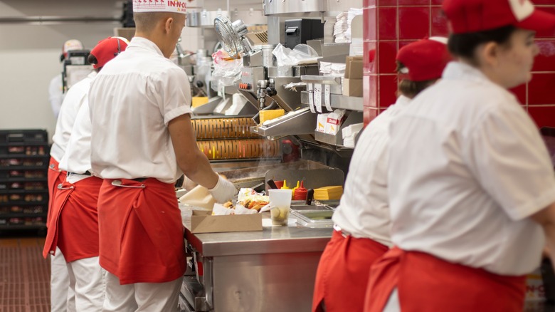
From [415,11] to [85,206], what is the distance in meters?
2.11

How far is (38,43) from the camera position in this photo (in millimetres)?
10508

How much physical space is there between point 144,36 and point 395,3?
1041 millimetres

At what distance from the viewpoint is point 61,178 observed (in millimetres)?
4520

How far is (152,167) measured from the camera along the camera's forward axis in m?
2.98

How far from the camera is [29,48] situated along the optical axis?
34.4 ft

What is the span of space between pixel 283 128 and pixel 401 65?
1.68 m

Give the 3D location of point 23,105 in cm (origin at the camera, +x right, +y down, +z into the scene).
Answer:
(-353, -70, 1049)

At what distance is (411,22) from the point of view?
2.86m

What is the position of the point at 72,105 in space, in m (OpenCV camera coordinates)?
(-1.17, -0.29, 4.33)

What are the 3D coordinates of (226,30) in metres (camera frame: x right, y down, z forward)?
(-0.31, -0.76, 4.62)

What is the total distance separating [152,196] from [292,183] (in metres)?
1.22

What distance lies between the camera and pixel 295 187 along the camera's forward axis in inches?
158

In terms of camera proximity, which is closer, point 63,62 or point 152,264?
point 152,264

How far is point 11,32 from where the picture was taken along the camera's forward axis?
10383 mm

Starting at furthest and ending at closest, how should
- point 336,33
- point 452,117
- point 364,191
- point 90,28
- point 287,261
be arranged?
point 90,28 > point 336,33 > point 287,261 > point 364,191 > point 452,117

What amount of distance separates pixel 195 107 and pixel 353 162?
4.15 metres

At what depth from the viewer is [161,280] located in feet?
9.94

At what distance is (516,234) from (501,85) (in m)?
0.33

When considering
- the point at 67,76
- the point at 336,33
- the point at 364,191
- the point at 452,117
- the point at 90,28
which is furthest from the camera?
the point at 90,28

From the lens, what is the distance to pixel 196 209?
3.51 m

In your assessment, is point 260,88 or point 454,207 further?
point 260,88
